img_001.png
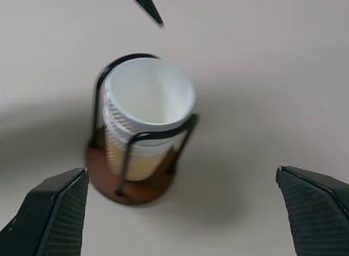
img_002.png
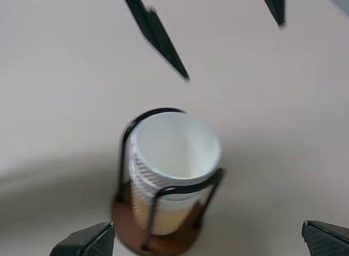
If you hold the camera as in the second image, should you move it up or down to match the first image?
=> down
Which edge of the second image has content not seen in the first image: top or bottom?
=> top
